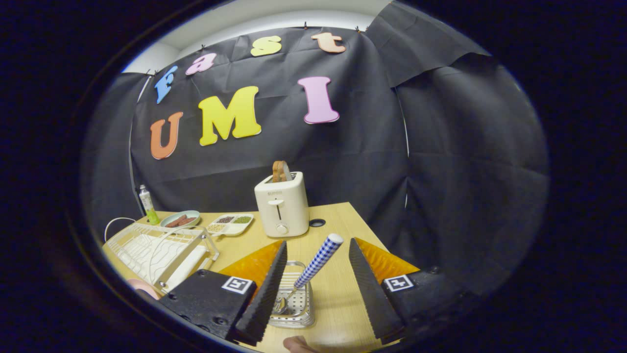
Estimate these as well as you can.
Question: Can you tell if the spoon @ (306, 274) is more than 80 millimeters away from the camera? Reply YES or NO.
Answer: YES

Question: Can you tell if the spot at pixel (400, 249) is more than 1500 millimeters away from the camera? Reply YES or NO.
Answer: NO

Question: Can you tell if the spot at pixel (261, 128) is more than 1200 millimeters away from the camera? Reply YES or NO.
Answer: NO

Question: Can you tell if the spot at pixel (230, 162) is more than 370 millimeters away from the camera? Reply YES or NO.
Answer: YES

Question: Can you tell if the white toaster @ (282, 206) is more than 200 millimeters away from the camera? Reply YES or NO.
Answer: YES

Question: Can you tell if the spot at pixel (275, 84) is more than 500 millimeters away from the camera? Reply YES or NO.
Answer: YES

